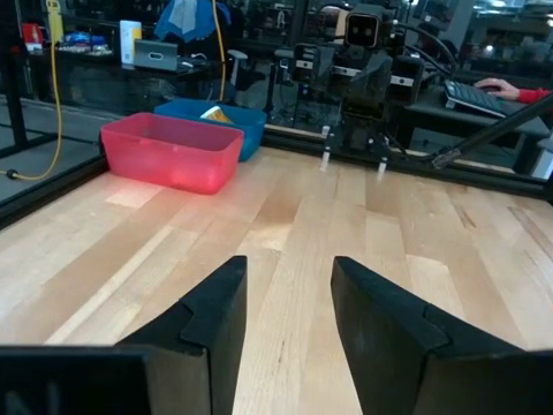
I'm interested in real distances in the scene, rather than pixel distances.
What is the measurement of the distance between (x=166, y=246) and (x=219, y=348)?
13.64 inches

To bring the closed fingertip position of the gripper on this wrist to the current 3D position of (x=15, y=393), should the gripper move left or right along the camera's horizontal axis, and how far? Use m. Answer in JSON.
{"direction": "left", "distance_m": 0.029}

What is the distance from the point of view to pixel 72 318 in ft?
0.941

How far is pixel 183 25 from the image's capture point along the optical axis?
264.3cm

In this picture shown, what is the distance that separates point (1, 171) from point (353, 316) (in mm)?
2747

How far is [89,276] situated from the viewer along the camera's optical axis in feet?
1.101

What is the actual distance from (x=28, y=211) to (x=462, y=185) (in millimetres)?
723

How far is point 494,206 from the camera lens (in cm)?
66.4

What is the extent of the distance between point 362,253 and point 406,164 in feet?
1.141

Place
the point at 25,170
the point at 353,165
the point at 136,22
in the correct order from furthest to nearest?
the point at 25,170 → the point at 136,22 → the point at 353,165

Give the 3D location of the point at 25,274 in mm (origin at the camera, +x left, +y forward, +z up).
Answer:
(228, 324, -61)

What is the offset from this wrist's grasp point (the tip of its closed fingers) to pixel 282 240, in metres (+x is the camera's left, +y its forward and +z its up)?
(-0.003, 0.340, -0.019)

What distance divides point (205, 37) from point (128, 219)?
2629 mm

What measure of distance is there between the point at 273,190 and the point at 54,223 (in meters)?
0.300

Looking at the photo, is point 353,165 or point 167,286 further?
point 353,165

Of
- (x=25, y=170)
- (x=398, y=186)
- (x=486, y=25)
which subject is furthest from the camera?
(x=486, y=25)

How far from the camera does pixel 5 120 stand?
2.982 meters

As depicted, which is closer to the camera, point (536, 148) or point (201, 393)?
point (201, 393)

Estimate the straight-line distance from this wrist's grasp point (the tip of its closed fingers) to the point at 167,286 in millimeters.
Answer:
258

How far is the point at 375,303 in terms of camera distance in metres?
0.075

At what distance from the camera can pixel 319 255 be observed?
433mm

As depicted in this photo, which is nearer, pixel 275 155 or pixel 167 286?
pixel 167 286

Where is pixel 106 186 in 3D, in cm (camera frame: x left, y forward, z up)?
(23.6, 50.5, 3.0)

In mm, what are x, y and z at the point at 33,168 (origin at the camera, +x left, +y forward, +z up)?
(1577, 2324, 251)

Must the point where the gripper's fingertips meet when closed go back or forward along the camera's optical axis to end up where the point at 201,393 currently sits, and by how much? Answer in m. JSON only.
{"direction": "back", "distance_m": 0.052}

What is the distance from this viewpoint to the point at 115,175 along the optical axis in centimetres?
53.9

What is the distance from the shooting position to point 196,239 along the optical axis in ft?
1.379
